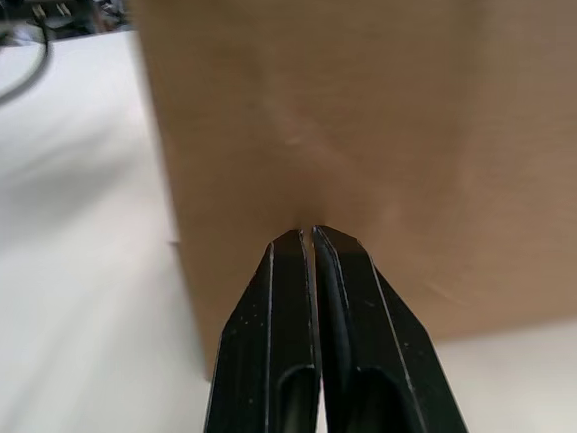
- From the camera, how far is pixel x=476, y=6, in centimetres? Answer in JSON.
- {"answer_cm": 7.7}
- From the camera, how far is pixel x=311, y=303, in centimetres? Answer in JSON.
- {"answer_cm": 6.6}
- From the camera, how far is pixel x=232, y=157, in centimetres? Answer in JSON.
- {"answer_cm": 8.9}
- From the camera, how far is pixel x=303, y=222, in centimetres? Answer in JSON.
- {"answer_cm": 9.9}
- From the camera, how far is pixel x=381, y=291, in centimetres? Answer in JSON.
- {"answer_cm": 6.8}
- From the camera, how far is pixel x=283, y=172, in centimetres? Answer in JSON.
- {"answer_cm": 9.1}
